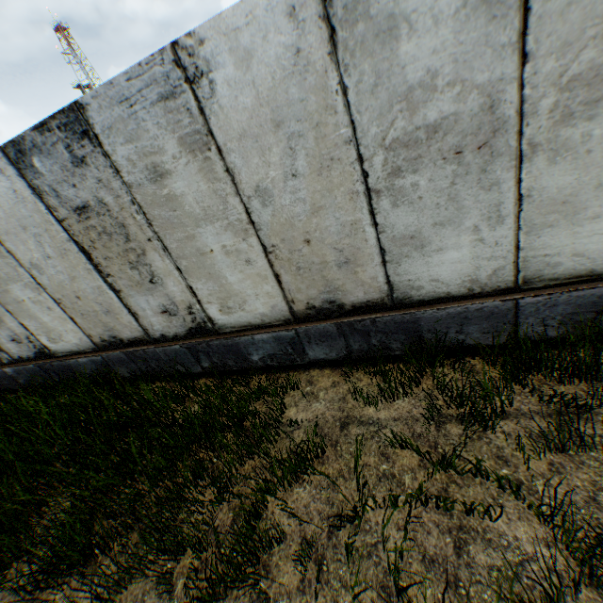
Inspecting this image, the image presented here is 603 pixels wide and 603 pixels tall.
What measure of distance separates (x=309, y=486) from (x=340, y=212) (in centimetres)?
273

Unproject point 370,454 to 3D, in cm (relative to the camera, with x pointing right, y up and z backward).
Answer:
(70, -155, -306)

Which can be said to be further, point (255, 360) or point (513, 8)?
point (255, 360)

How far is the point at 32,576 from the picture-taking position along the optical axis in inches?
115

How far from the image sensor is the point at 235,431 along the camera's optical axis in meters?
3.77

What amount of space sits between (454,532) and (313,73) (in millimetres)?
3739

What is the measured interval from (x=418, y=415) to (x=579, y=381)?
59.8 inches

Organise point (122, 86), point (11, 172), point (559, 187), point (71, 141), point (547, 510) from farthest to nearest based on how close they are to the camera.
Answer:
1. point (11, 172)
2. point (71, 141)
3. point (122, 86)
4. point (559, 187)
5. point (547, 510)

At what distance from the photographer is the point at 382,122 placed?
96.3 inches

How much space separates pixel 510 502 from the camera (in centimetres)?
238

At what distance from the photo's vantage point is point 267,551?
8.70 feet

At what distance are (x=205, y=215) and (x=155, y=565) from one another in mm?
3496

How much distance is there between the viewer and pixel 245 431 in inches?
151

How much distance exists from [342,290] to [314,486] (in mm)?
2043

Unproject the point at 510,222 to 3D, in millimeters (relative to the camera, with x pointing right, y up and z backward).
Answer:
(1852, 698, -2676)

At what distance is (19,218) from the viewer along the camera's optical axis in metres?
3.85

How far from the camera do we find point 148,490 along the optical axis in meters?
3.52

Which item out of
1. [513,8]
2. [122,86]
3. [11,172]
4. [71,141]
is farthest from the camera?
[11,172]

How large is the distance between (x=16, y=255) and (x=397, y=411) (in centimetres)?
551

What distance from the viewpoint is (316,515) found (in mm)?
2766

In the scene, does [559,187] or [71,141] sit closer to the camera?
[559,187]

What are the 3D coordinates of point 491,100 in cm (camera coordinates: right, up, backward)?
(140, 148, -222)

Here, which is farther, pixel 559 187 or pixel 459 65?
pixel 559 187
